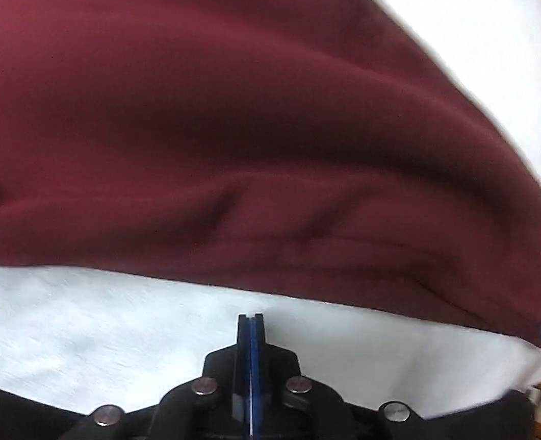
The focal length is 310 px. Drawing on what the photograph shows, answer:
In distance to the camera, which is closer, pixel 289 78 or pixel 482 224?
pixel 289 78

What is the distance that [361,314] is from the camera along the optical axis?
14.9 centimetres

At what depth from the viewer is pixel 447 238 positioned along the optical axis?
0.498ft

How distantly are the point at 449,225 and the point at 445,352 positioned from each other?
101 millimetres

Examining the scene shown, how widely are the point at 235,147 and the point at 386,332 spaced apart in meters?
0.12

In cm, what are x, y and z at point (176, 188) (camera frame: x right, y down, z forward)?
(-3.4, -1.2, 10.9)

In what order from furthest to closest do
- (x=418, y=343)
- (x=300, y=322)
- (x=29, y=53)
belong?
(x=418, y=343) > (x=300, y=322) > (x=29, y=53)

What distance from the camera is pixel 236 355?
90 millimetres

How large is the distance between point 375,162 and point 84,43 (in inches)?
5.15

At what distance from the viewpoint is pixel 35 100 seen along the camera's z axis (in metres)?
0.09

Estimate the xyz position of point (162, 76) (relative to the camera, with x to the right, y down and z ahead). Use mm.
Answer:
(-37, -51, 98)

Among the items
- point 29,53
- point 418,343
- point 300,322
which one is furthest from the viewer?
point 418,343

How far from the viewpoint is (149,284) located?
114 millimetres

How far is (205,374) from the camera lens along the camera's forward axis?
3.27 inches

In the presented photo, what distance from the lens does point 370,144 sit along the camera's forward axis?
12.9 cm

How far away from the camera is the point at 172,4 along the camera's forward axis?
10.6 centimetres

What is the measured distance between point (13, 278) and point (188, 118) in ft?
0.31

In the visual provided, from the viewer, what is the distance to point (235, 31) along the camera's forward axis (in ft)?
0.36

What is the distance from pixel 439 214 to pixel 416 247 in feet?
0.08

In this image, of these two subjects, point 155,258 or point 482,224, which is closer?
point 155,258

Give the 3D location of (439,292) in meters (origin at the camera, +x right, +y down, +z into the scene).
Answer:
(0.100, 0.041, 0.162)

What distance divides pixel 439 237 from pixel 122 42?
0.559ft
